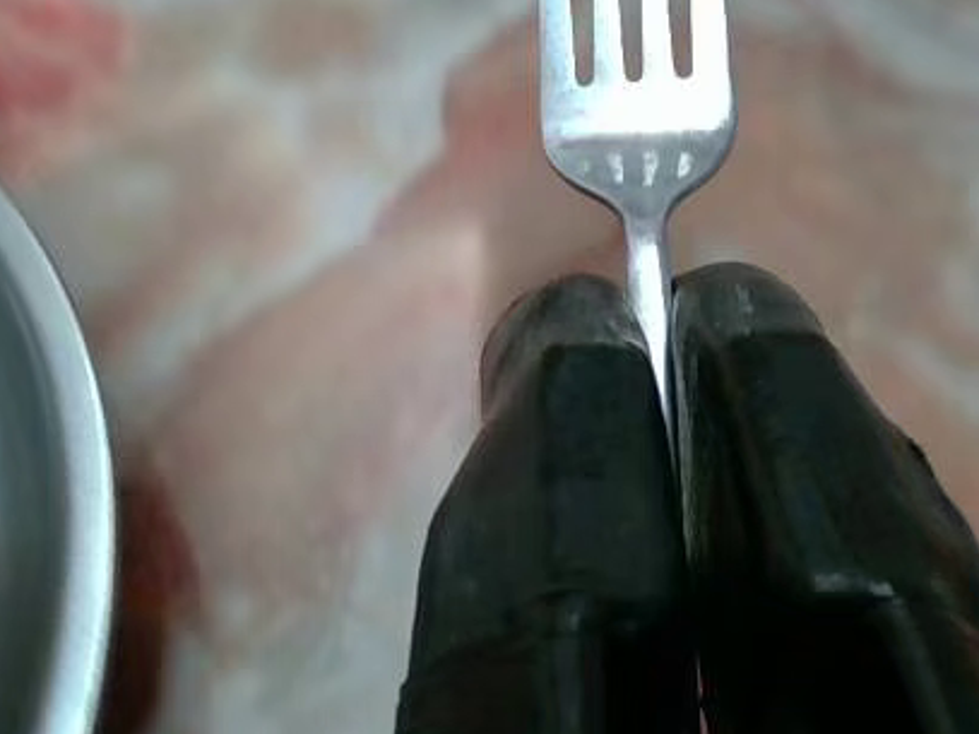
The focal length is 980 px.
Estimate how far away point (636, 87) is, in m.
0.121
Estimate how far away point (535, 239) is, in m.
0.179
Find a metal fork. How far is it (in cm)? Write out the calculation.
Position in the image: (643, 140)
Endpoints: (542, 118), (734, 113)
Span in pixels = √((734 - 542)² + (118 - 113)²) = 192 px
True span ≈ 2.4 cm
Distance = focal length × true span / span in pixels = 980 × 2.4 / 192 = 12.2 cm
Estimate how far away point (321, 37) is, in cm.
20.6
